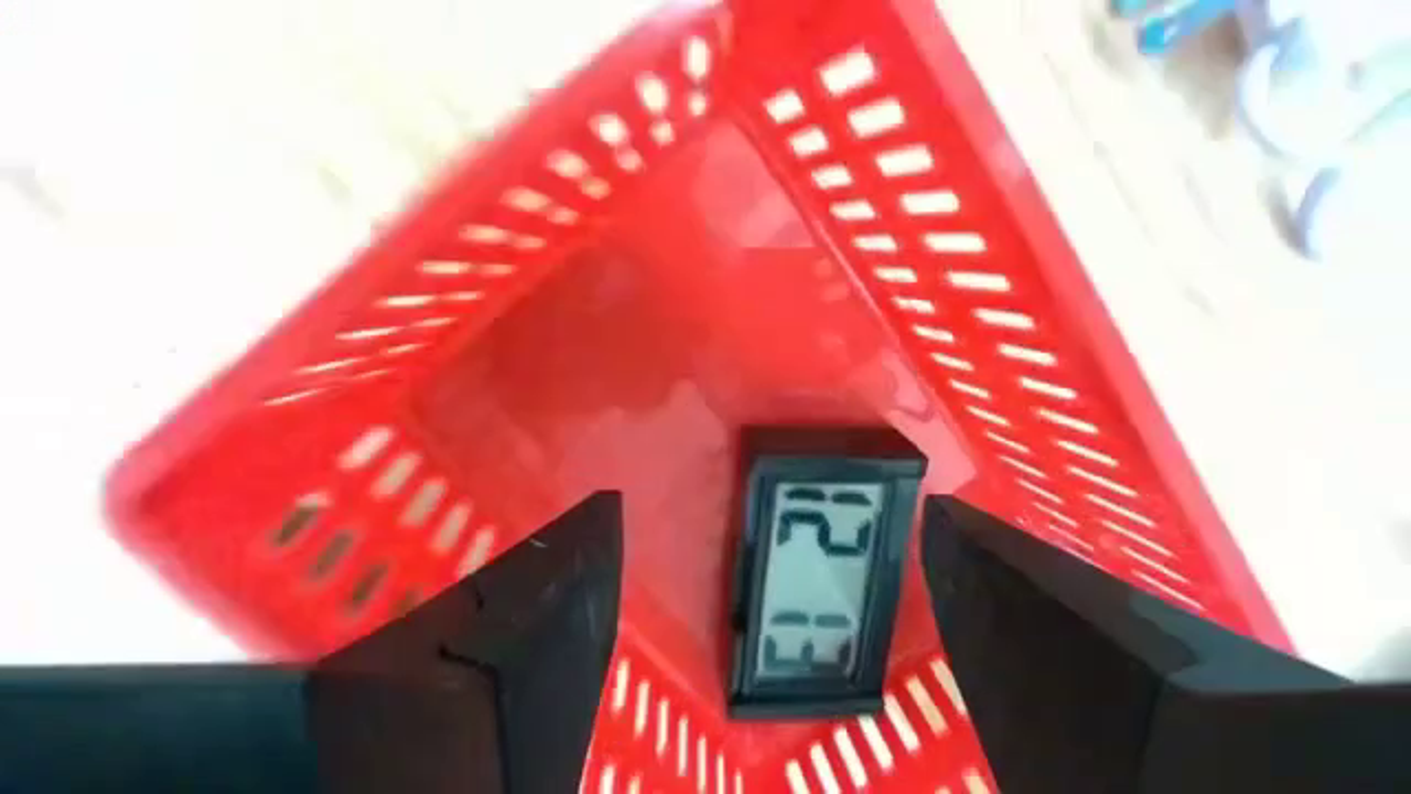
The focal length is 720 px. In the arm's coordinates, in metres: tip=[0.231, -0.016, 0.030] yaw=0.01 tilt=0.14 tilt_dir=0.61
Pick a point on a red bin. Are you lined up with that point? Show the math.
Red bin: pixel (660, 398)
Where the gripper would land: (741, 447)
Offset right in the picture: about -0.015 m
Offset up in the picture: about 0.008 m
Picture right, in the arm's axes = (cos(yaw), sin(yaw)) = (cos(0.01), sin(0.01)) = (1.000, 0.010)
Picture up, in the arm's axes = (-sin(yaw), cos(yaw)) = (-0.010, 1.000)
Move = offset right * picture right + offset up * picture up = -0.015 * (1.000, 0.010) + 0.008 * (-0.010, 1.000) = (-0.015, 0.008) m
Goal = tip + move = (0.231, -0.016) + (-0.015, 0.008) = (0.216, -0.008) m
Length of the move = sqrt((-0.015)^2 + 0.008^2) = 0.017 m
Lined up (within 0.02 m)? 0.017 < 0.02, so yes
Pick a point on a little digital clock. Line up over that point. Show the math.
Little digital clock: pixel (821, 578)
Where the gripper would land: (741, 447)
Offset right in the picture: about 0.017 m
Offset up in the picture: about -0.026 m
Picture right, in the arm's axes = (cos(yaw), sin(yaw)) = (cos(0.01), sin(0.01)) = (1.000, 0.010)
Picture up, in the arm's axes = (-sin(yaw), cos(yaw)) = (-0.010, 1.000)
Move = offset right * picture right + offset up * picture up = 0.017 * (1.000, 0.010) + (-0.026) * (-0.010, 1.000) = (0.017, -0.026) m
Goal = tip + move = (0.231, -0.016) + (0.017, -0.026) = (0.248, -0.042) m
Length of the move = sqrt(0.017^2 + (-0.026)^2) = 0.031 m
Already lined up (within 0.02 m)? 0.031 >= 0.02, so no
